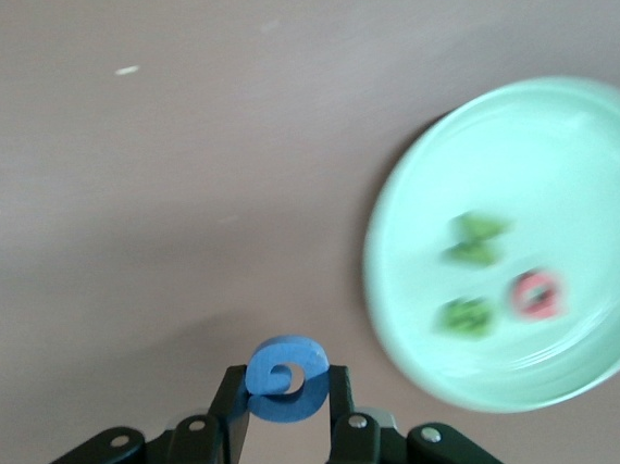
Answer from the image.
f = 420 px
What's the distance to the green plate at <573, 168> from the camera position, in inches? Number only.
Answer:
10.1
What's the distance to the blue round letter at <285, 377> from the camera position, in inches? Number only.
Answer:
5.8
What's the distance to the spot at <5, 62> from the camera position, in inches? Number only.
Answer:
8.9
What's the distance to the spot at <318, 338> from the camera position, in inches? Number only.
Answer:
10.5
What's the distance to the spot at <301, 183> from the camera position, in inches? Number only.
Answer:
9.8
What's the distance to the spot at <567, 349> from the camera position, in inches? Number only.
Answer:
10.9
